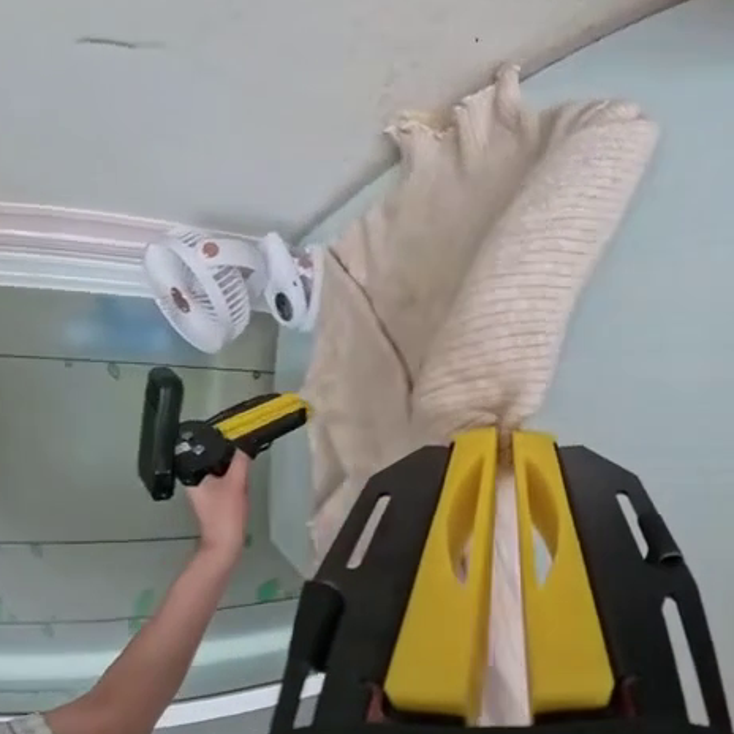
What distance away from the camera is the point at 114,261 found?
0.691 m

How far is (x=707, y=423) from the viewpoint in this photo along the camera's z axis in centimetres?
16.1

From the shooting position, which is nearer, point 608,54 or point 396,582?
point 396,582

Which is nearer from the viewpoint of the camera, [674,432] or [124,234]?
[674,432]

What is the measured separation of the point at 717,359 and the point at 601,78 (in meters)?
0.204

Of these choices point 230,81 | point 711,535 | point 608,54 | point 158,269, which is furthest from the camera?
point 158,269

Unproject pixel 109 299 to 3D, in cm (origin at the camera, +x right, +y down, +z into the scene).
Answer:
(-45.4, -12.3, 73.7)

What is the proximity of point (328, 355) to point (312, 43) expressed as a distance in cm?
31.4

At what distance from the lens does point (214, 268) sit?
0.514 m

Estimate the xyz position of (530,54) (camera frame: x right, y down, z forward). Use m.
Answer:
(0.106, -0.243, 0.282)

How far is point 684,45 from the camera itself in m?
0.179

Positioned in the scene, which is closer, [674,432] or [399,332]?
[674,432]

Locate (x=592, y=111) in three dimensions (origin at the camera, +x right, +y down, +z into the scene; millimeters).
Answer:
(119, -154, 214)

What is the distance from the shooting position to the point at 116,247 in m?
0.682

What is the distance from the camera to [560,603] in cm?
6.1

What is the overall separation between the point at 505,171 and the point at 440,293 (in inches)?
4.18

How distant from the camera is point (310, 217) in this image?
64.8 cm

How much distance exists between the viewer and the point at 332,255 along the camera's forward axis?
53.2cm

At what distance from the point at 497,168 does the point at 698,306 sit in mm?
186

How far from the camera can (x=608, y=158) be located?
192mm

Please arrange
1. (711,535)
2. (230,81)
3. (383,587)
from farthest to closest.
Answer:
(230,81) > (711,535) > (383,587)

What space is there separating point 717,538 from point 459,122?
34.4cm

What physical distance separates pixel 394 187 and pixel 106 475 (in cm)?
67.5
